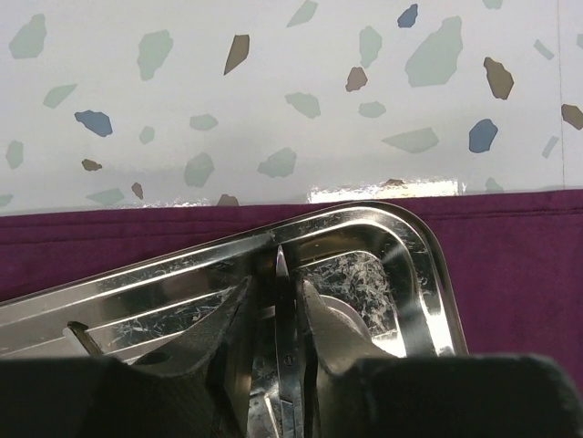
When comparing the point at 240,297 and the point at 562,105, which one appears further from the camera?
the point at 562,105

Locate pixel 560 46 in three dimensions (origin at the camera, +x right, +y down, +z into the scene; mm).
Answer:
(113, -75, 151)

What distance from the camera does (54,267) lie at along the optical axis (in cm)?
14.5

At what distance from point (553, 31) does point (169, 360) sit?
0.625 ft

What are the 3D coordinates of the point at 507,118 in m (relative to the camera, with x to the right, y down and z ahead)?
(0.091, -0.045, 0.152)

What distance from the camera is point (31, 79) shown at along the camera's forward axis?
0.468 feet

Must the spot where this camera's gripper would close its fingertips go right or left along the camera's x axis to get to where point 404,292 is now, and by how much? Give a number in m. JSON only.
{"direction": "right", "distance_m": 0.050}

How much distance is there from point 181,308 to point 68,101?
97mm

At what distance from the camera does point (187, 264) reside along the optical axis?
13.5 centimetres

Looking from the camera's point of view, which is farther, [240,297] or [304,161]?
[304,161]

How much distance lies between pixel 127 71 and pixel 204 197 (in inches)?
2.36

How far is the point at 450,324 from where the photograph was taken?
0.437 ft

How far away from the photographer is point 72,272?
0.479ft

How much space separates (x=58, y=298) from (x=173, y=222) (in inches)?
2.14

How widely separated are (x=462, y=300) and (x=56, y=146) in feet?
0.61

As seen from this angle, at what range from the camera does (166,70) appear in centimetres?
14.5

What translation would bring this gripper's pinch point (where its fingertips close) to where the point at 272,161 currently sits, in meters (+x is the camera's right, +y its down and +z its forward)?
(-0.002, -0.050, 0.002)

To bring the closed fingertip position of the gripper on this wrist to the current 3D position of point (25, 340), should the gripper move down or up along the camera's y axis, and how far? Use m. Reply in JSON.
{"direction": "down", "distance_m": 0.024}

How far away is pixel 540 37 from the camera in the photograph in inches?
5.90

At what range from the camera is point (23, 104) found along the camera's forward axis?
0.470ft

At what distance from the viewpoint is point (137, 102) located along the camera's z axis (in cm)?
14.6

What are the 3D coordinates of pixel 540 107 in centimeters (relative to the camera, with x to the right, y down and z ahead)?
(10.6, -5.0, 15.2)

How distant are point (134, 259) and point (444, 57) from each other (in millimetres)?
156

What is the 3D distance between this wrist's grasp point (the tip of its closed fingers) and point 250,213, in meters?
0.03

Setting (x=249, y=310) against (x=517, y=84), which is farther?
(x=517, y=84)
